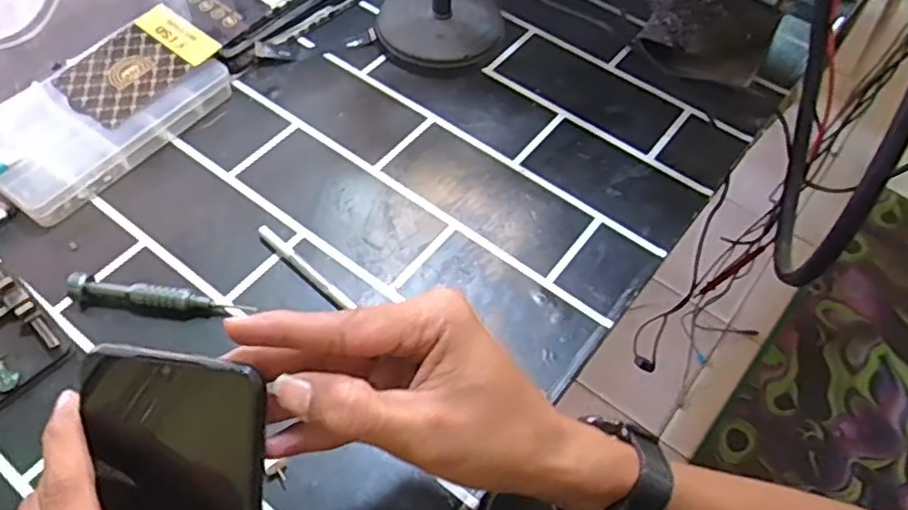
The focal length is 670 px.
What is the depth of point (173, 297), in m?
0.404
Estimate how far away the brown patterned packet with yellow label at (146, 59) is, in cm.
49.5
